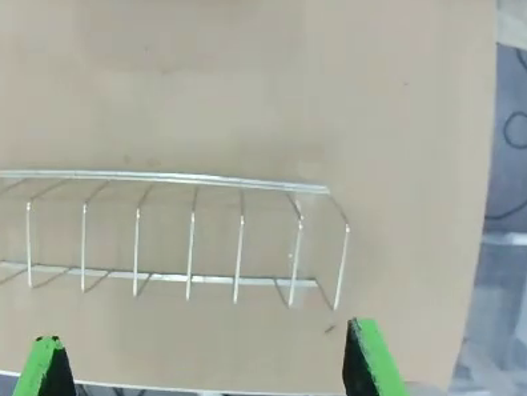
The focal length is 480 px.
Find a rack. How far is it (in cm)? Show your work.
Position in the image: (196, 231)
Opposite edges: (143, 293), (151, 172)
Size in pixels = √((151 − 143)² + (293 − 172)²) = 121 px
True size ≈ 10.9 cm
Distance from the camera = focal length × true size / size in pixels = 480 × 10.9 / 121 = 43.2 cm
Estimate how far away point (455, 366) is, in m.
0.443
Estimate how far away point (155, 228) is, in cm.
42.4
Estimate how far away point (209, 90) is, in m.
0.402
